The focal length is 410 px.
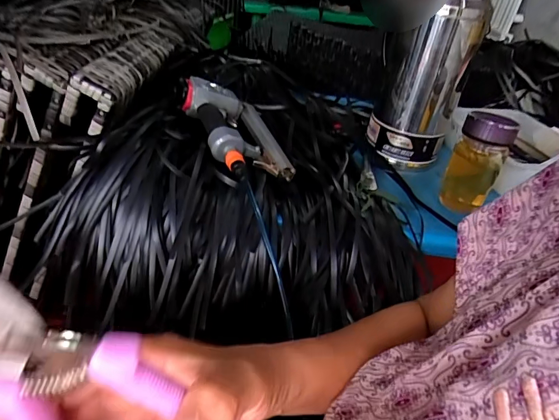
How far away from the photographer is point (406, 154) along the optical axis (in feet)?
2.625

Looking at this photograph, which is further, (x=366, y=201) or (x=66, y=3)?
(x=66, y=3)

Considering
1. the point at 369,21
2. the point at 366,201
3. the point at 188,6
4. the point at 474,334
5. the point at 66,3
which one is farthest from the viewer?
the point at 369,21

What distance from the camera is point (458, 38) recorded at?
678 mm

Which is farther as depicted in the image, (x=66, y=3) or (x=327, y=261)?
(x=66, y=3)

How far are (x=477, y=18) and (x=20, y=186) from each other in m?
0.903

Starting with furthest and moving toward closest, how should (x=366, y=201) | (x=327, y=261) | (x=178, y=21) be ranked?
(x=178, y=21) → (x=366, y=201) → (x=327, y=261)

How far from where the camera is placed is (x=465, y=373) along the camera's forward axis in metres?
0.214

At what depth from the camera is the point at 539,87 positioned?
3.489 feet

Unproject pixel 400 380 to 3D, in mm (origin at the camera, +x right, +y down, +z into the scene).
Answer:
(71, 100, 241)

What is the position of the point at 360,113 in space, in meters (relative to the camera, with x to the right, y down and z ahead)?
(0.193, -0.228, 0.970)

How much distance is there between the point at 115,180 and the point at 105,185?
0.68 inches

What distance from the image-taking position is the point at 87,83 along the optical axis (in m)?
0.585

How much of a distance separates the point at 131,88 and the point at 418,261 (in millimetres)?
525

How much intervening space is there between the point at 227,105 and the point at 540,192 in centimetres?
59.5

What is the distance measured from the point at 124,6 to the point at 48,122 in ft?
1.242

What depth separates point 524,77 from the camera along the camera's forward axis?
3.517 feet

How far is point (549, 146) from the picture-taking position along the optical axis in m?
0.899

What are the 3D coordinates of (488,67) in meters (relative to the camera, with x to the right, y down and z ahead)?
(0.542, -0.371, 1.066)

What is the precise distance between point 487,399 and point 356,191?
51.4 centimetres

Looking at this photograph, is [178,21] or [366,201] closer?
[366,201]

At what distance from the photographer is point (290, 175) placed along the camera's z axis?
68.0cm

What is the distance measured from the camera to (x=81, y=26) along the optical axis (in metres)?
0.717
